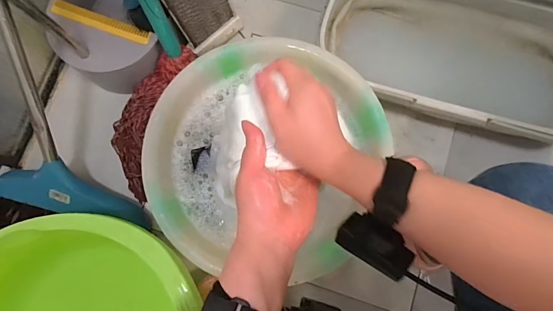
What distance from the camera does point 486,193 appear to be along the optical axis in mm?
268

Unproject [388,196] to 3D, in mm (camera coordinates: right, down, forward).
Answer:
(92, 34, 287)

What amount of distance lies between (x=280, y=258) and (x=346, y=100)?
450mm

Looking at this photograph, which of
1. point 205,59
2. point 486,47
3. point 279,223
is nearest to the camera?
point 279,223

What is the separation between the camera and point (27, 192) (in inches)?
27.03

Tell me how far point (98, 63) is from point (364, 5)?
1.864 ft

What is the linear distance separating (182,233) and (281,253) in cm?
36.1

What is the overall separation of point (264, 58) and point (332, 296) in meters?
0.50

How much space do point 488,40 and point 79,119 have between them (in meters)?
0.90

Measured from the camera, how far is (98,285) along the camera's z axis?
2.462ft

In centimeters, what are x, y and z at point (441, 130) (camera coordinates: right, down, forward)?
(35.9, -5.4, 75.9)

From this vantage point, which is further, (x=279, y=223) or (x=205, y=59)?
(x=205, y=59)

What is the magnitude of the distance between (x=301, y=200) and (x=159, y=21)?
1.548ft

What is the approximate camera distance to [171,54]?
0.68m

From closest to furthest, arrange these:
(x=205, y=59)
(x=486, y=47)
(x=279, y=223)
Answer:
(x=279, y=223) < (x=205, y=59) < (x=486, y=47)

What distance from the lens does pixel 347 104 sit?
2.227 ft

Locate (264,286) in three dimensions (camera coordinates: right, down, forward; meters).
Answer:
(-0.009, 0.104, 0.278)

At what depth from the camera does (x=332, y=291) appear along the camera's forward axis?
0.72 m

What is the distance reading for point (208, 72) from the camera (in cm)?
66.1

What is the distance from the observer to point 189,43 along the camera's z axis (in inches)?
29.88

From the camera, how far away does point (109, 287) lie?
75.8 cm

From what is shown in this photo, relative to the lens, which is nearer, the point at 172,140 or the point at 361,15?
the point at 172,140

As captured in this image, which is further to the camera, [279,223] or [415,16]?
[415,16]
